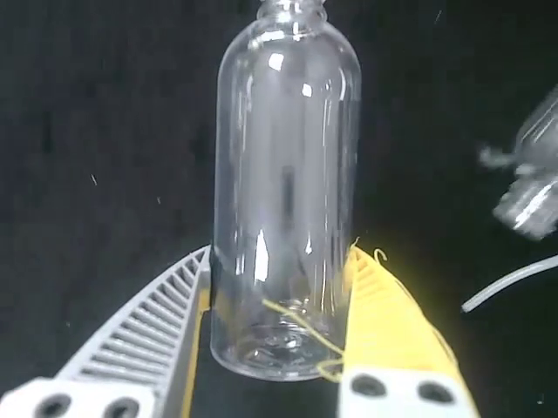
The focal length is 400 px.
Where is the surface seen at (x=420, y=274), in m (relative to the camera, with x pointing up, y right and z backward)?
(-0.029, 0.062, -0.162)

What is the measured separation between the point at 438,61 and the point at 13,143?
7.69 inches

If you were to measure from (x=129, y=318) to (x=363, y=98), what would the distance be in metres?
0.121

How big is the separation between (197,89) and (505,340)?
0.164 meters

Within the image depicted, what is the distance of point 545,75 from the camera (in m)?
0.150

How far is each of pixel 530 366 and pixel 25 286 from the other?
22.6 centimetres

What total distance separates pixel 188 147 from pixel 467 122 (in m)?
0.116

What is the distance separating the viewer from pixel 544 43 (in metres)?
0.150

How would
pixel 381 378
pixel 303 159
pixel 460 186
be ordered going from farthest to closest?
1. pixel 460 186
2. pixel 303 159
3. pixel 381 378

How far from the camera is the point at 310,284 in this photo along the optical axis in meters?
0.110

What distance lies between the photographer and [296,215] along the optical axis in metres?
0.111

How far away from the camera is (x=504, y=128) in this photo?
6.05 inches

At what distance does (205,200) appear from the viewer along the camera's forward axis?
17.6cm

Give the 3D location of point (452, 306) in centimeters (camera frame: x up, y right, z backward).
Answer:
(-4.1, 7.3, -16.0)

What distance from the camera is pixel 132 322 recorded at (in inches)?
3.69

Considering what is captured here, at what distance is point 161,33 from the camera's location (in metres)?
0.176

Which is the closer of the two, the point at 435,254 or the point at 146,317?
the point at 146,317

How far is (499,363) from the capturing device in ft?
0.516

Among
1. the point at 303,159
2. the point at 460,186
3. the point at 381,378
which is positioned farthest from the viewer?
the point at 460,186

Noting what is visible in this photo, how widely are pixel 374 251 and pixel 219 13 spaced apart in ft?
0.395

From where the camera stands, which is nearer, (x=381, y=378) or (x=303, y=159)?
(x=381, y=378)

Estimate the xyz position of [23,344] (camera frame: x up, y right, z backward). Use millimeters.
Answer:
(-70, -121, -196)

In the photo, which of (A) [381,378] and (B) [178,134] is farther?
(B) [178,134]
